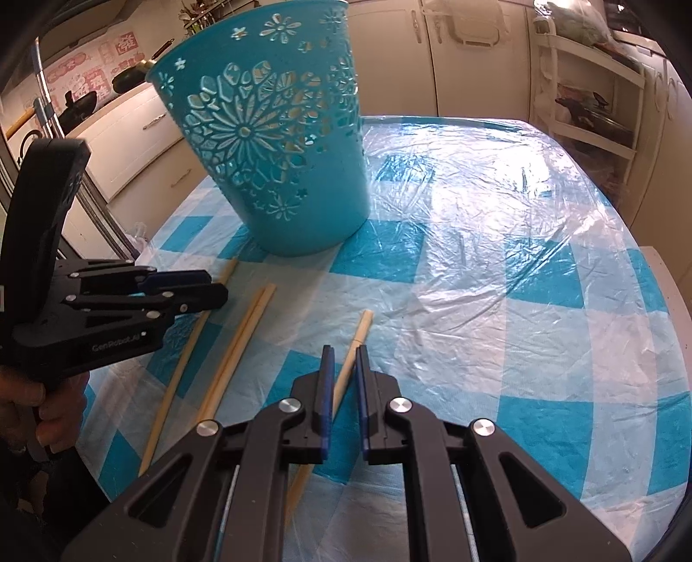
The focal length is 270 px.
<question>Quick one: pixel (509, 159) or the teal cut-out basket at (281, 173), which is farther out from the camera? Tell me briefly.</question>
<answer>Pixel (509, 159) is deeper.</answer>
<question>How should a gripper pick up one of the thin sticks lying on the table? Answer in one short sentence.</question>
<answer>Close the jaws gently around the middle of the stick so it doesn't snap or roll.</answer>
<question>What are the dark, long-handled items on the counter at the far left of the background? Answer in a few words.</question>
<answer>Frying pans</answer>
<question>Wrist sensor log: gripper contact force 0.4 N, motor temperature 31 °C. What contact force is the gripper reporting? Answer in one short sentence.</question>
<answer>The gripper is reporting a contact force of 0.4 N.</answer>
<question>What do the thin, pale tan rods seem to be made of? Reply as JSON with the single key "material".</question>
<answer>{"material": "wood"}</answer>
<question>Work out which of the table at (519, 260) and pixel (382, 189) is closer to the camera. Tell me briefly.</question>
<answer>The table at (519, 260) is nearer.</answer>
